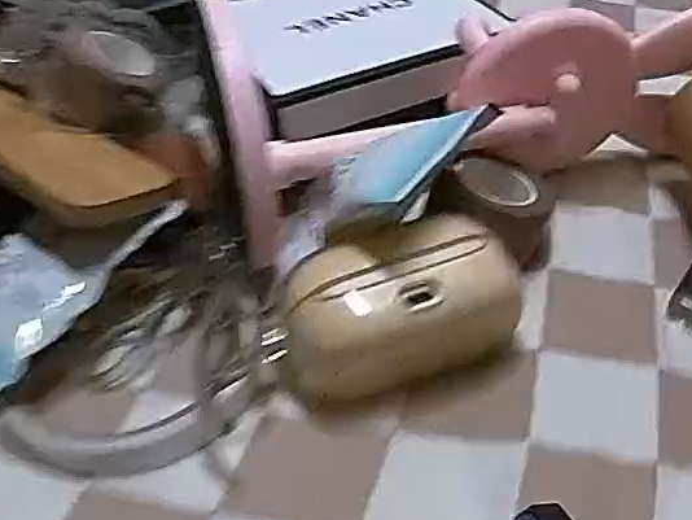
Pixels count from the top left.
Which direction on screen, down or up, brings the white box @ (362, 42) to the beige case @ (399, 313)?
down

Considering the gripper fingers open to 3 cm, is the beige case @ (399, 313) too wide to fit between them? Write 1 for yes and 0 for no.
1

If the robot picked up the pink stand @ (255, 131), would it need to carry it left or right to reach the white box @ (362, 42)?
right

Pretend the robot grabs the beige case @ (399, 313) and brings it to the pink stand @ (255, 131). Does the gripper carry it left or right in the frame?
left

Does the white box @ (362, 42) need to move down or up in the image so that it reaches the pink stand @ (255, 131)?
down

